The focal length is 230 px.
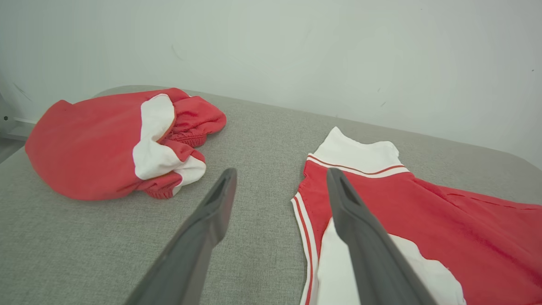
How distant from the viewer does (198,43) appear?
1.825 ft

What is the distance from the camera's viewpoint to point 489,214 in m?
0.29

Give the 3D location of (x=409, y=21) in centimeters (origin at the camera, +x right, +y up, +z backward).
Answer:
(32.5, 30.8, -50.4)

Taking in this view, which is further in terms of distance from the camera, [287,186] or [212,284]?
[287,186]

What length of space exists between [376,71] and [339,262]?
20.98 inches

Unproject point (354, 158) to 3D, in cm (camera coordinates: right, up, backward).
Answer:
(12.7, -1.0, -33.6)

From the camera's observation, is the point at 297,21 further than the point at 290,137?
Yes

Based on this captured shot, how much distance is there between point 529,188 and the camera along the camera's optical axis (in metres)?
0.39

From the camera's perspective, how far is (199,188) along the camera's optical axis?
25.3cm

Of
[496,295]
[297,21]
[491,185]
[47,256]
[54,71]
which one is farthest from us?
[54,71]

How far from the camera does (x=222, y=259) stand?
20.3 centimetres

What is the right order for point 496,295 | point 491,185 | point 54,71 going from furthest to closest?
point 54,71 → point 491,185 → point 496,295

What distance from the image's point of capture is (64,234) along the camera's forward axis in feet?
0.65

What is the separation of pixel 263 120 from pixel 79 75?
1.925 ft

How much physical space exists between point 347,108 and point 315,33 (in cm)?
22.7

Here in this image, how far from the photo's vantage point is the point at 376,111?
2.125ft

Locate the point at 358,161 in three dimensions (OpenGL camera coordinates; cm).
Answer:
(13.0, -1.3, -33.2)

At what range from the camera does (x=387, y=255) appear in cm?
6.2

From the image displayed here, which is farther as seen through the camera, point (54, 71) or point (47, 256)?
point (54, 71)

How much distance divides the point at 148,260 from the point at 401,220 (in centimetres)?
26.8

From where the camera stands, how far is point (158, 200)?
9.23 inches

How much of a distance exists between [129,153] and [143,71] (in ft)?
1.58

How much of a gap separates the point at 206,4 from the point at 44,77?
20.88 inches
